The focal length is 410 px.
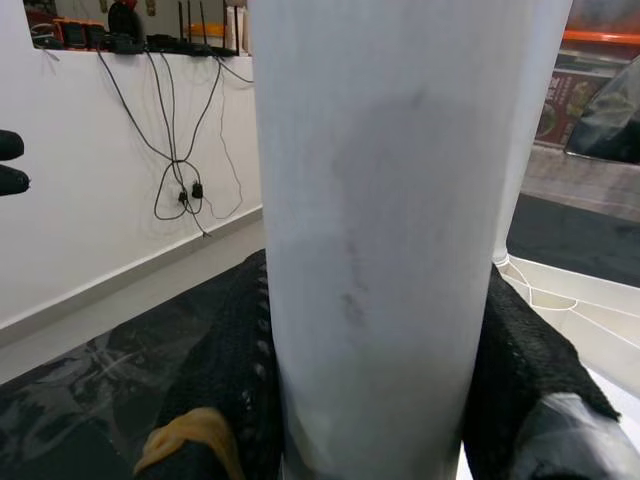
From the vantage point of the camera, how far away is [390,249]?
0.053 metres

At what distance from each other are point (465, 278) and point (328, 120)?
0.029m

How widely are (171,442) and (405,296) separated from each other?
0.129ft

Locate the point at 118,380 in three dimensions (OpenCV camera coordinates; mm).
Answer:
(-130, 92, 255)

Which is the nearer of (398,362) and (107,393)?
(398,362)

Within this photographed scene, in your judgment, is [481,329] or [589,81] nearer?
[481,329]

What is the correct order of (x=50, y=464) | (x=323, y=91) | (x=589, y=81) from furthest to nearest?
(x=589, y=81), (x=50, y=464), (x=323, y=91)

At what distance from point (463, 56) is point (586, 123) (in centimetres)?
119.1

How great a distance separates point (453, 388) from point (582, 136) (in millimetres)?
1195

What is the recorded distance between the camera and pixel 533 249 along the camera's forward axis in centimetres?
50.0

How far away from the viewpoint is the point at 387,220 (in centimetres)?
5.3

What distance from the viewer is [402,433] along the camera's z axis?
0.060m

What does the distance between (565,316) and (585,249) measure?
0.254m

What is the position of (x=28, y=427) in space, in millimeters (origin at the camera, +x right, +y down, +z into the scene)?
(-163, 106, 222)

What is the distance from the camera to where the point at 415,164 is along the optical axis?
0.054 m

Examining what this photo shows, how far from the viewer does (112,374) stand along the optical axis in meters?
0.259

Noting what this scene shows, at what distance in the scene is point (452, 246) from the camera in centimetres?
5.5

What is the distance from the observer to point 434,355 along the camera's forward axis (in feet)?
0.187

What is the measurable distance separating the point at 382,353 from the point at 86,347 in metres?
0.287

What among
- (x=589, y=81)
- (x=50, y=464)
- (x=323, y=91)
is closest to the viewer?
(x=323, y=91)

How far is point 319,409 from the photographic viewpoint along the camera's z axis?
0.060m

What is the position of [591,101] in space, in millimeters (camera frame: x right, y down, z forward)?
(665, -332, 1009)

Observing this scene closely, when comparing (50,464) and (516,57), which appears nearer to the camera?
(516,57)
